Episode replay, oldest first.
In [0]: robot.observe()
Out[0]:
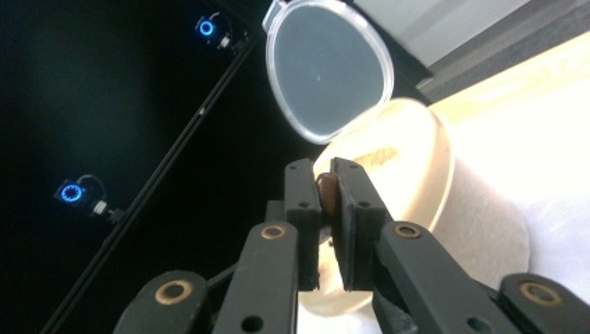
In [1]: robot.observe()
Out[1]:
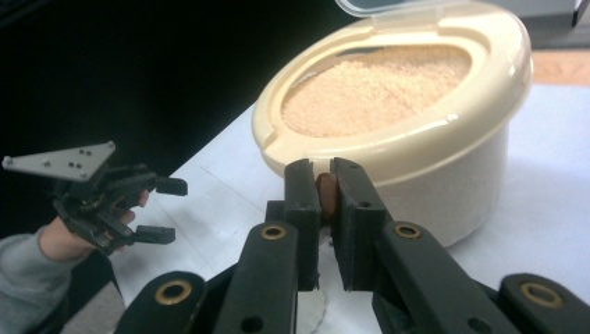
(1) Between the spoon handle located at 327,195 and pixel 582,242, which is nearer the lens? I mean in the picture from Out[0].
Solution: The spoon handle located at 327,195
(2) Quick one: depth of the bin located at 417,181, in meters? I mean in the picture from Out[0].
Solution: 0.190 m
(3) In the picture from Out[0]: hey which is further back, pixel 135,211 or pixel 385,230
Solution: Pixel 135,211
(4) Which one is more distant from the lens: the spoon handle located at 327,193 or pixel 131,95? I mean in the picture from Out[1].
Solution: Pixel 131,95
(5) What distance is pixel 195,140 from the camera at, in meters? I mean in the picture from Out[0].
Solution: 1.274 m
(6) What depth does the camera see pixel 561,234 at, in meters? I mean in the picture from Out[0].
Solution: 0.239 m
